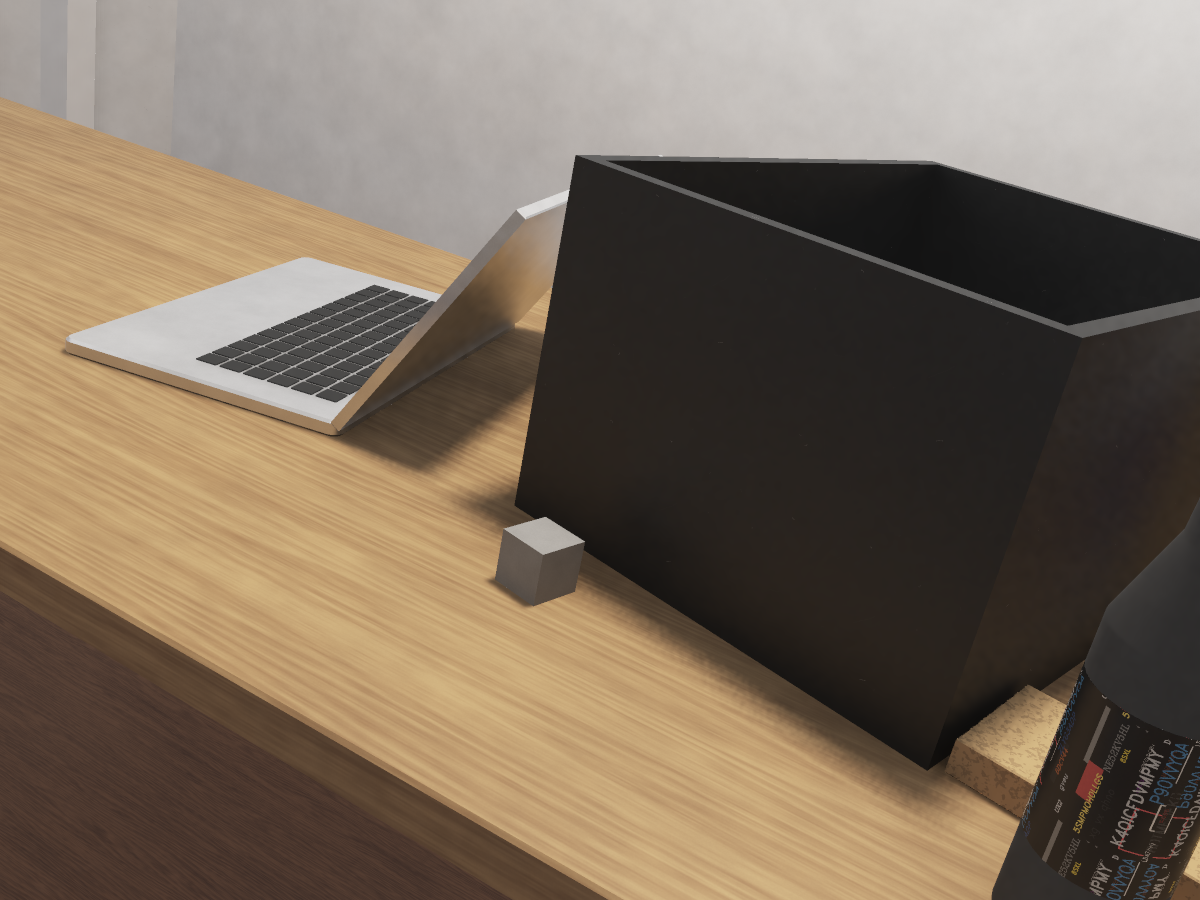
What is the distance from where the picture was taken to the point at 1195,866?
20.08 inches

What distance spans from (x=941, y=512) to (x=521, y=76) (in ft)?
3.91

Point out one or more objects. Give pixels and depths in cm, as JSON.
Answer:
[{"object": "laptop", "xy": [332, 329], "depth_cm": 94.9}]

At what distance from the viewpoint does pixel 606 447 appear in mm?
687

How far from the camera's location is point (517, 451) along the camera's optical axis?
0.83m

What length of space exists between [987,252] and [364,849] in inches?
46.68

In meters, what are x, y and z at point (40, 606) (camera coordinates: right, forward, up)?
(-0.281, 0.601, -0.078)

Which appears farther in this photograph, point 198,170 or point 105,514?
point 198,170

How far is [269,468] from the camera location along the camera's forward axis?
736 millimetres

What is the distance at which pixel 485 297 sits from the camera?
81.7cm

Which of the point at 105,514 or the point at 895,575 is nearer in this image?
the point at 895,575

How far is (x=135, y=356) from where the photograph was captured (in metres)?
0.83

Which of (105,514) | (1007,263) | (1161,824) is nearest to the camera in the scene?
(1161,824)

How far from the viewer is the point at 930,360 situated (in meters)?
0.54

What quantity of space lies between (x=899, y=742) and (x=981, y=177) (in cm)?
50.1

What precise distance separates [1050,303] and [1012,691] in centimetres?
37.5

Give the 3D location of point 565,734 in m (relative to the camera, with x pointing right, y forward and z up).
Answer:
(-0.016, 0.547, -0.130)

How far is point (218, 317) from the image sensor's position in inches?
36.54
